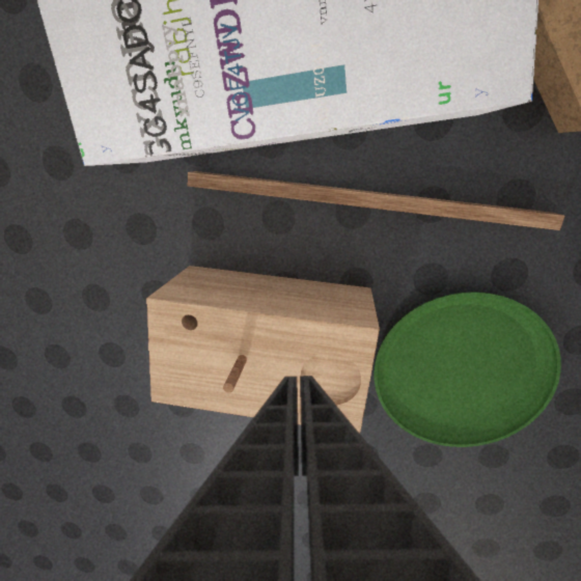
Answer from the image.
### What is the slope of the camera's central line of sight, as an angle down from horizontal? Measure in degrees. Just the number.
69

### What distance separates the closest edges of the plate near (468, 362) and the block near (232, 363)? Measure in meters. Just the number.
0.012

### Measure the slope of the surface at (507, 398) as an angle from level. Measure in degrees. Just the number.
0

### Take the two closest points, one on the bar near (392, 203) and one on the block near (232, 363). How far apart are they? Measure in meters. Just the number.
0.062

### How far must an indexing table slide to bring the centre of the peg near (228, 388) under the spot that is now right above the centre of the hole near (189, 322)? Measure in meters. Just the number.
0.041

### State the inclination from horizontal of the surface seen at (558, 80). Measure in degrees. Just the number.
90

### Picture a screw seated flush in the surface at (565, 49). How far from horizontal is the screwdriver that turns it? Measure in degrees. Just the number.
90

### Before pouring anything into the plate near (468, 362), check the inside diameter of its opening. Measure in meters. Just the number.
0.133

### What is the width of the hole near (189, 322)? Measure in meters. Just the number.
0.011

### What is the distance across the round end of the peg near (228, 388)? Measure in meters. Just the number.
0.006

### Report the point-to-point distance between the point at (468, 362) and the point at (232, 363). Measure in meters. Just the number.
0.188

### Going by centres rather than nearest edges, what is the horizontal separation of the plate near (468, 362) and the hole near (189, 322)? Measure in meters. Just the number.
0.203

